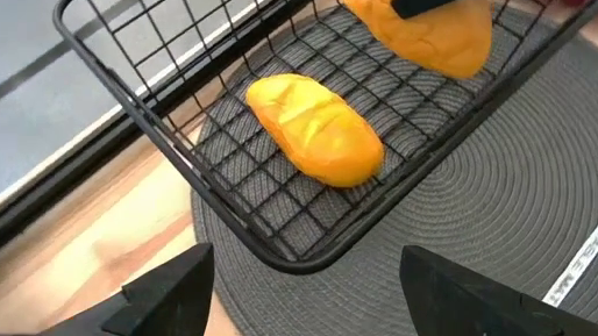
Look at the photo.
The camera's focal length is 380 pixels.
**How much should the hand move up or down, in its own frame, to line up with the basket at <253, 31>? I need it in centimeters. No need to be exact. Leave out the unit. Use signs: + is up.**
8

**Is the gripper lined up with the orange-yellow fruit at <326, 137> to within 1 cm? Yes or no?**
No.

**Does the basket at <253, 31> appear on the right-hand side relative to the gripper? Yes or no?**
No.

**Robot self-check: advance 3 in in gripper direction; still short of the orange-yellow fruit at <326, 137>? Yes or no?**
Yes.

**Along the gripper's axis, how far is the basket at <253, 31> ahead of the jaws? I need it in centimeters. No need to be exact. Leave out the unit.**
28

